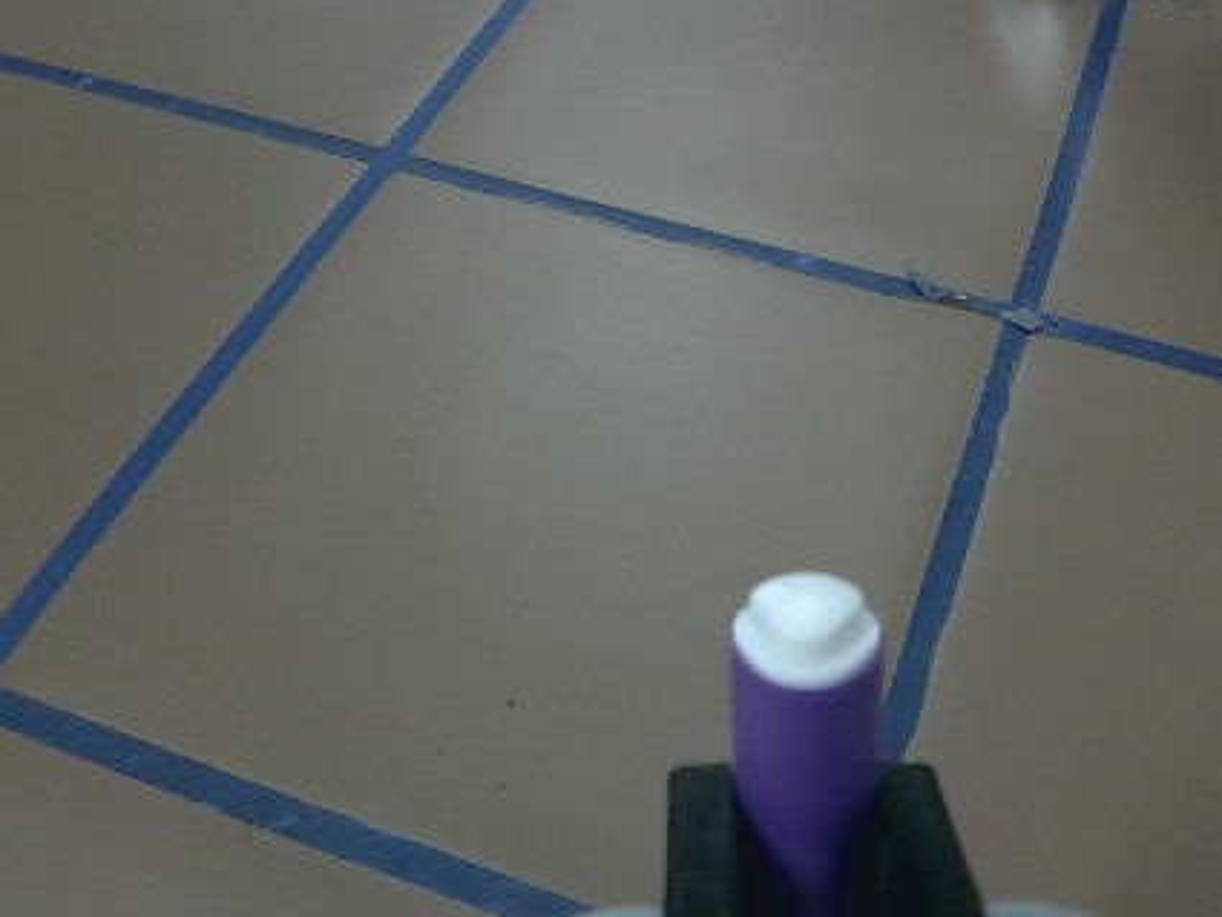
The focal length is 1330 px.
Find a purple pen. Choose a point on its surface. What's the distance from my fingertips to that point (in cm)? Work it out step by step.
Where the fingertips would meet: pixel (801, 848), depth ≈ 16.0 cm
Purple pen: pixel (809, 636), depth ≈ 13.0 cm
Ahead = object depth - fingertip depth = 13.0 - 16.0 = -3.0 cm
Right of the fingertips ≈ -0.2 cm
Down from the fingertips ≈ -3.2 cm
Distance = √(ahead² + right² + down²) = √((-3.0)² + (-0.2)² + (-3.2)²) = 4.4 cm
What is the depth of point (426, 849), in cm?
33.6
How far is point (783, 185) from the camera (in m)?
0.502
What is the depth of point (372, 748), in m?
0.354
